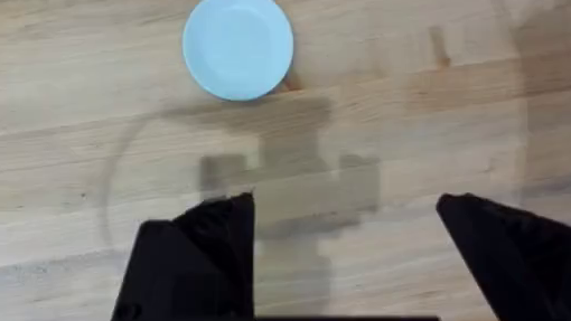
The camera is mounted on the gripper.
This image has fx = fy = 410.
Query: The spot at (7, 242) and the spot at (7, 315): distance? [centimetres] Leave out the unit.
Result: 8.2
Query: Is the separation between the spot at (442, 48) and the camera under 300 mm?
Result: No
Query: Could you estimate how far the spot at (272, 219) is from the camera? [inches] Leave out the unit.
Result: 17.6
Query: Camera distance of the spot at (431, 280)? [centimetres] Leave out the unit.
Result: 47.6
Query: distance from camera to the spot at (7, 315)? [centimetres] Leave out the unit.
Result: 41.6
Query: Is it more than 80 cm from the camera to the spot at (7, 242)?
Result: No
